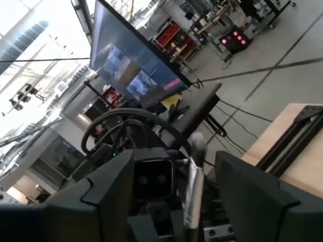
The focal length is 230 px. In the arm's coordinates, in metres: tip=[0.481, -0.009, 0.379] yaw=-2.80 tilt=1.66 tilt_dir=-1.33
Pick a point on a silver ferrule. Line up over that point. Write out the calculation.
Silver ferrule: pixel (192, 183)
Going straight down, the gripper lands at: (191, 174)
Gap right in the image ≈ -0.003 m
Gap up in the image ≈ 0.000 m
Image right, in the arm's axes = (cos(yaw), sin(yaw)) = (cos(-2.80), sin(-2.80)) = (-0.942, -0.335)
Image up, in the arm's axes = (-sin(yaw), cos(yaw)) = (0.335, -0.942)
Move = gap right × image right + gap up × image up = -0.003 × (-0.942, -0.335) + 0.000 × (0.335, -0.942) = (0.003, 0.001) m
Goal = tip + move = (0.481, -0.009) + (0.003, 0.001) = (0.484, -0.008) m
Distance to move = √(0.003² + 0.001²) = 0.003 m
Lined up to begin with (within 0.02 m)? 0.003 < 0.02, so yes
